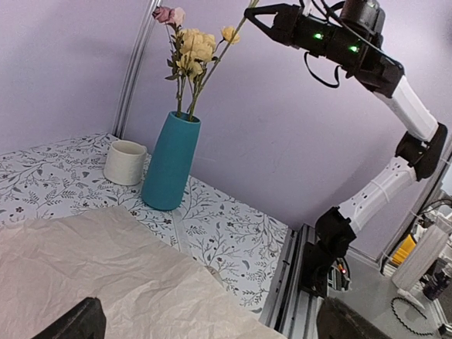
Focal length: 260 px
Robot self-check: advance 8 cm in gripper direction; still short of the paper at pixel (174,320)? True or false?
true
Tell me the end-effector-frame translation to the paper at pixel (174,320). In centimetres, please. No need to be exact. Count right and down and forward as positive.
(-5, 23, 16)
